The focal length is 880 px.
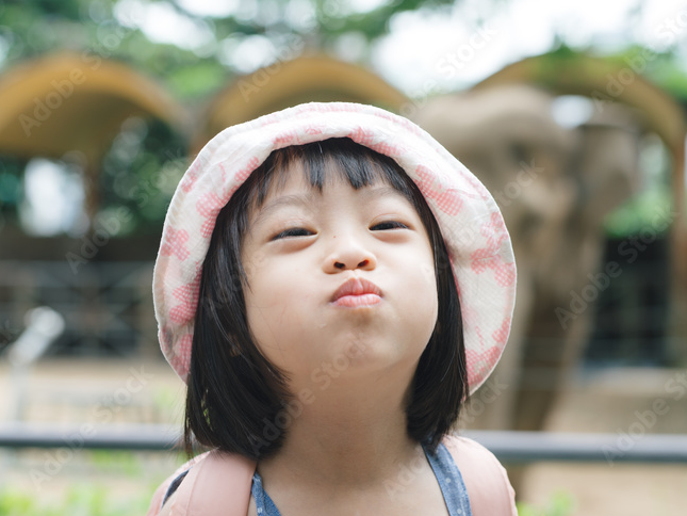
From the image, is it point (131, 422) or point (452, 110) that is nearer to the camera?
point (452, 110)

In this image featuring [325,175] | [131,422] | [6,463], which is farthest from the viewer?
[131,422]

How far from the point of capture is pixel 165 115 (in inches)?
359

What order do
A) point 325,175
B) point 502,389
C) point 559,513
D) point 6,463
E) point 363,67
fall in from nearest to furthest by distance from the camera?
point 325,175, point 559,513, point 502,389, point 6,463, point 363,67

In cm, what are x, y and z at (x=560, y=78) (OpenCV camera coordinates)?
(181, -150, 727)

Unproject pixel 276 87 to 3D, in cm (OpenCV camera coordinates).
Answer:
(-66, -168, 867)

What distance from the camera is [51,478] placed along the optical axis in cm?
538

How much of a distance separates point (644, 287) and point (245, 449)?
1060 cm

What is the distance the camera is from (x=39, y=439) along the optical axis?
183cm

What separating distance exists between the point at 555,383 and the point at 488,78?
9.99 ft

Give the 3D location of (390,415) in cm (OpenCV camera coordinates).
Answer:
(6, 19, 107)

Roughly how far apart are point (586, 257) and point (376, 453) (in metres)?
3.55

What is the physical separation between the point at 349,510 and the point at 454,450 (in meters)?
0.20

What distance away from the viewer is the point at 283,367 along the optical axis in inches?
38.5

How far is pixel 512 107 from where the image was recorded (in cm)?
411

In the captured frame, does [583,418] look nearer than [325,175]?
No

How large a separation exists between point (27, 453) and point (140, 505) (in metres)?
2.88

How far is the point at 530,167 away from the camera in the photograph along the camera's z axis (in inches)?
163

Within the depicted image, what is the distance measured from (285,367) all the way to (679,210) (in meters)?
8.29

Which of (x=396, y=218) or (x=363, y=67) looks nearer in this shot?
(x=396, y=218)

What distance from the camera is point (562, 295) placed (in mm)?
4351

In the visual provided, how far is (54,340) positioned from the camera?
11223 mm

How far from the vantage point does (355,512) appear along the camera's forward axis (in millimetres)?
1035
